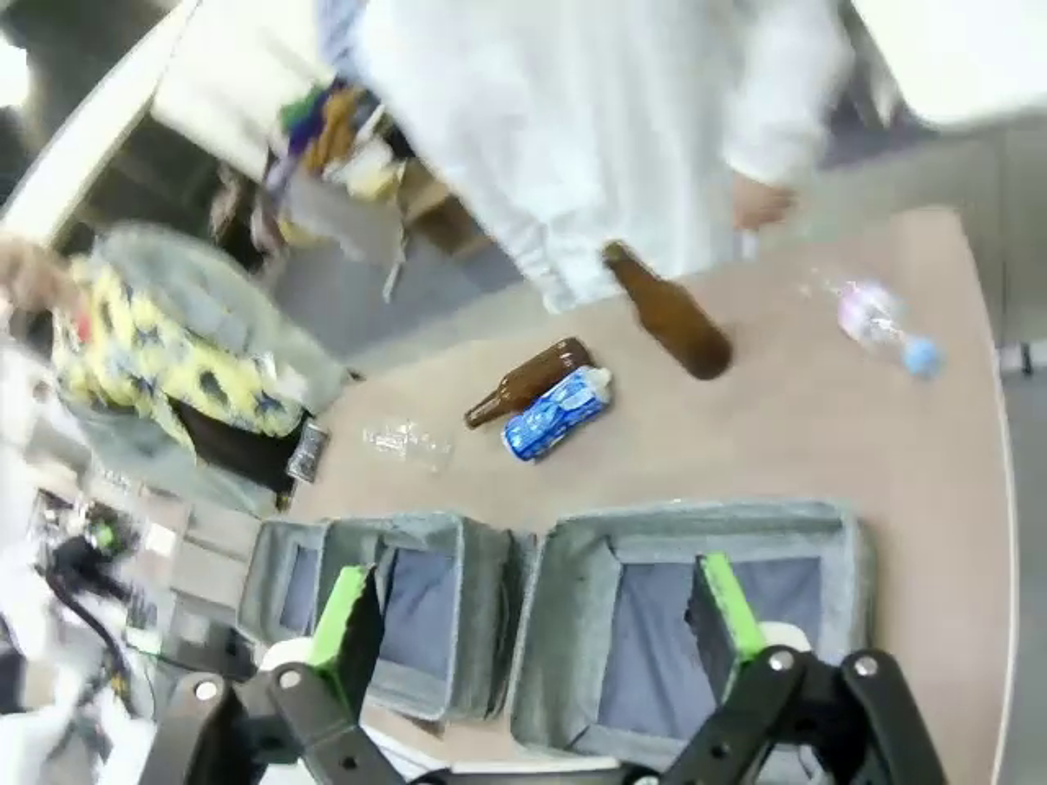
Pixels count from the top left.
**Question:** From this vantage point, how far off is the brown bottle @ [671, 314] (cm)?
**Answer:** Roughly 51.7 centimetres from the viewpoint.

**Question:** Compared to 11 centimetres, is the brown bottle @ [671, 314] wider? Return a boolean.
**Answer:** false

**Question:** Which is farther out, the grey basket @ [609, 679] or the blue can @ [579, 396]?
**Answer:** Looks like the blue can.

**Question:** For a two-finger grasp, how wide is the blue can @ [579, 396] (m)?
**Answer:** Roughly 0.052 metres.

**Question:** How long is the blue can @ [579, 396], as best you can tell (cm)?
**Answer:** Best guess, 14.5 centimetres.

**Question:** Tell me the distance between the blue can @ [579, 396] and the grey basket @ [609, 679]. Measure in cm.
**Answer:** I'd say 30.0 centimetres.

